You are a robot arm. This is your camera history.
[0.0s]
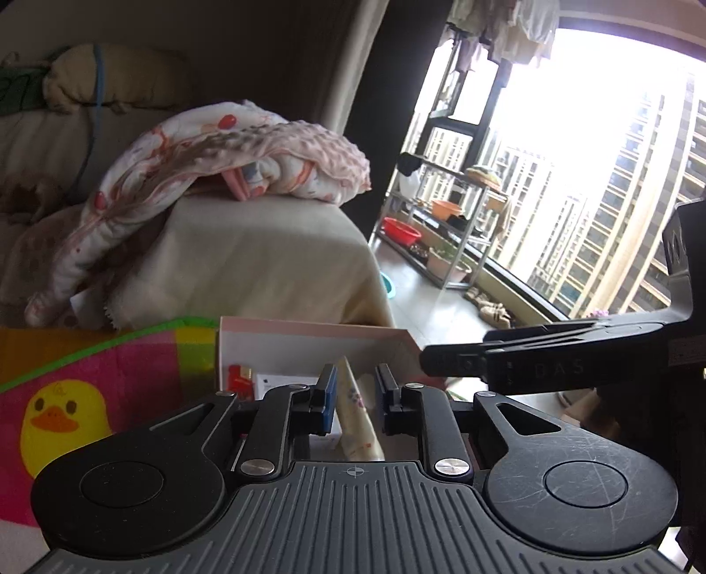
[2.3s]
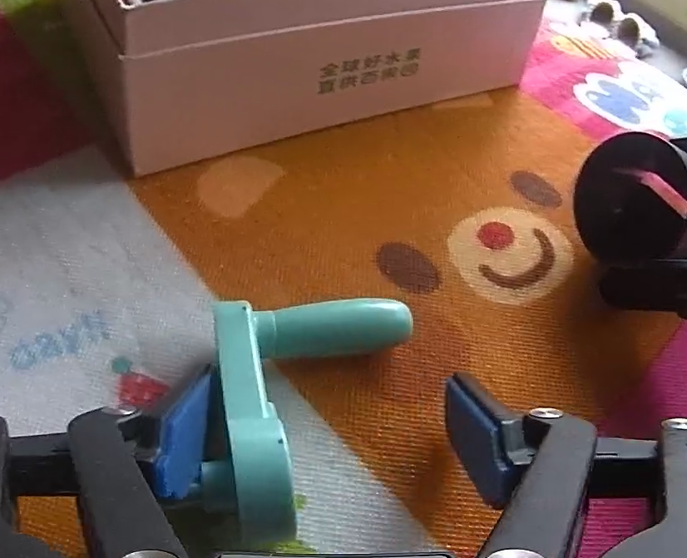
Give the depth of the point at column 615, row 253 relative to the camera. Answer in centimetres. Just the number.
21.0
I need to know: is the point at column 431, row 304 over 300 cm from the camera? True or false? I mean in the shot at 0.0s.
false
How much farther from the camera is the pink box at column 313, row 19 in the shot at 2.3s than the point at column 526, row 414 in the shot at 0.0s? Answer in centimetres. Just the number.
13.1
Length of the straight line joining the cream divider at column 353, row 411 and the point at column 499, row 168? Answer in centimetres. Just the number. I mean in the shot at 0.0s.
249.6
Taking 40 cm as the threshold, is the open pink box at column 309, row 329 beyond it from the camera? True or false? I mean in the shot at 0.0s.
false
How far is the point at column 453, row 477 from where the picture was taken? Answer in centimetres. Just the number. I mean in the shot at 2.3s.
15.9
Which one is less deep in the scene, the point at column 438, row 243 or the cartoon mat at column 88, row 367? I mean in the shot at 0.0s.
cartoon mat at column 88, row 367
